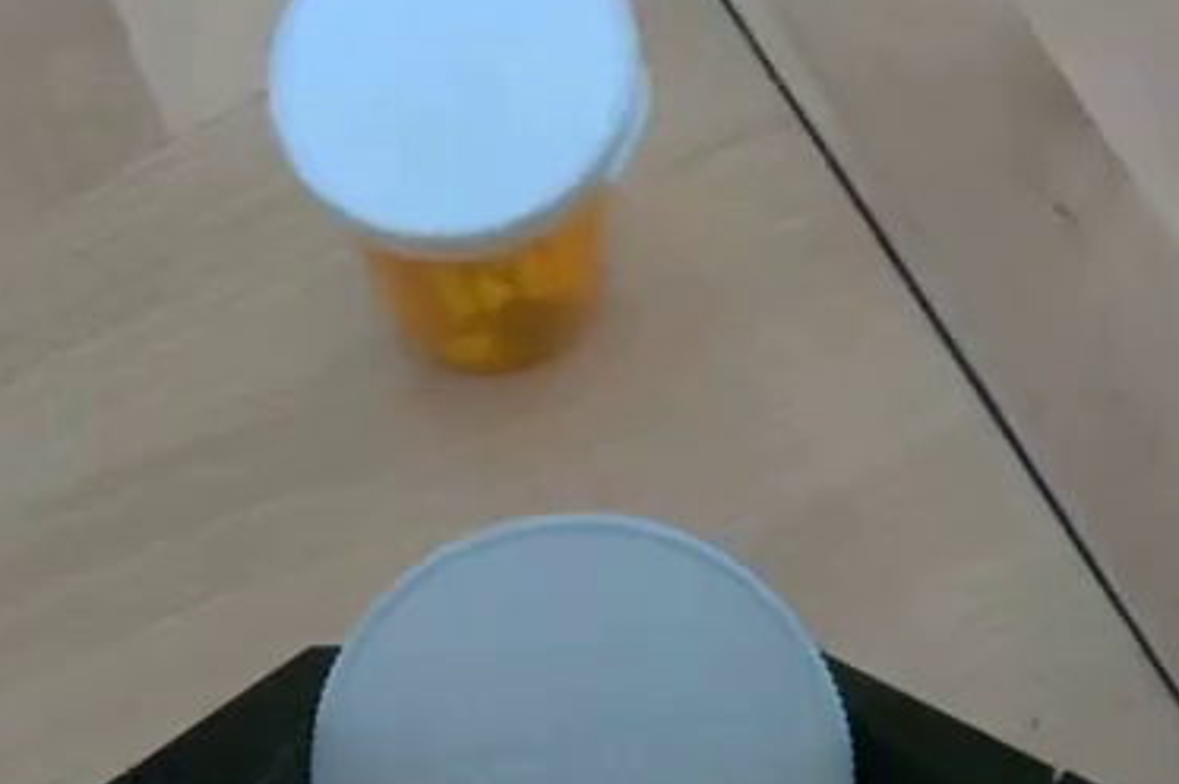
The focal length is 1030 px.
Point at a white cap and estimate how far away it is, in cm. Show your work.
Position in the image: (456, 55)
Opposite edges: (270, 94), (646, 94)
Size in the image = 646 - 270 = 376 px
Real size ~ 4.6 cm
Depth = focal length * real size / size in the image = 1030 * 4.6 / 376 = 12.6 cm
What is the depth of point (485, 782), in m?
0.087
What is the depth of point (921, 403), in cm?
17.4
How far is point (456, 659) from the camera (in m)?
0.089
